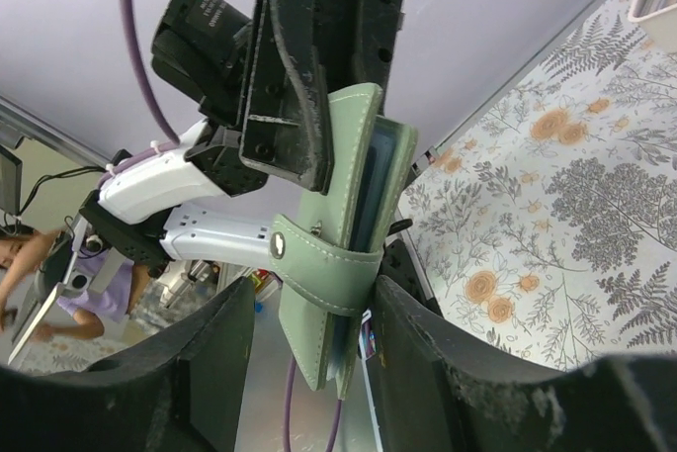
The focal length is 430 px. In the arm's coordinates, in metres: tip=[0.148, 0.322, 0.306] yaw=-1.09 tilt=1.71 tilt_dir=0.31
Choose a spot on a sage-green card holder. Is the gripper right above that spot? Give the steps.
Sage-green card holder: pixel (326, 272)
Where the gripper would land: (312, 282)
Gap right in the picture: about 0.012 m
Gap up in the picture: about -0.007 m (as if seen from straight overhead; perspective puts the point's pixel above the landing spot)
Picture right, in the arm's axes = (cos(yaw), sin(yaw)) = (cos(-1.09), sin(-1.09)) = (0.462, -0.887)
Picture up, in the arm's axes = (-sin(yaw), cos(yaw)) = (0.887, 0.462)
Move = gap right * picture right + gap up * picture up = 0.012 * (0.462, -0.887) + (-0.007) * (0.887, 0.462) = (-0.001, -0.014) m
New position = tip + move = (0.148, 0.322) + (-0.001, -0.014) = (0.147, 0.308) m
Distance to move = sqrt((-0.001)^2 + (-0.014)^2) = 0.014 m
Lined up (within 0.02 m)? 0.014 < 0.02, so yes
